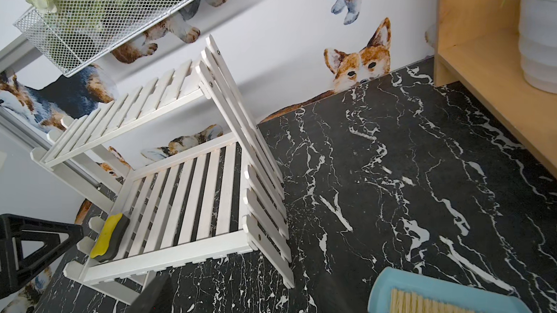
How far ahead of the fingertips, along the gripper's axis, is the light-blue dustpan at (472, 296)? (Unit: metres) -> The forward distance from the fingertips along the tool axis to the light-blue dustpan at (472, 296) is 0.110 metres.
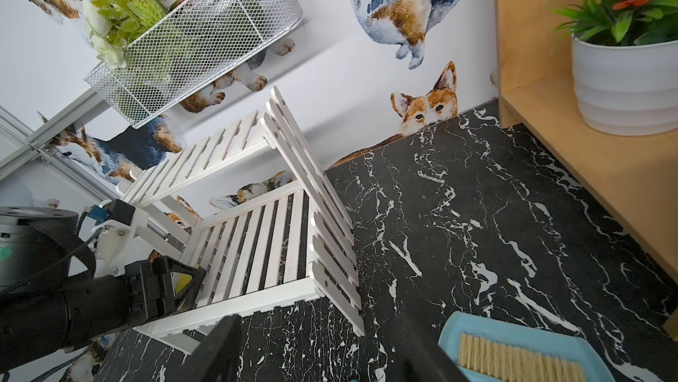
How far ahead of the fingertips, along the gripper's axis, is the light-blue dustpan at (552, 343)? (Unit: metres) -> The forward distance from the fingertips along the tool axis to the light-blue dustpan at (552, 343) is 0.110 metres.
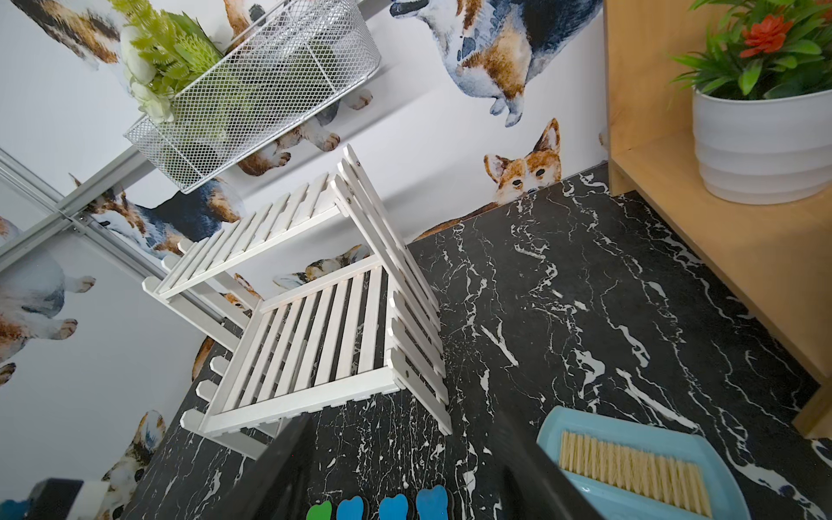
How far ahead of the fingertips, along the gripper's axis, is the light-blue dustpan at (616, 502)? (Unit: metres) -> The forward distance from the fingertips along the tool axis to the light-blue dustpan at (616, 502) is 0.079 metres.
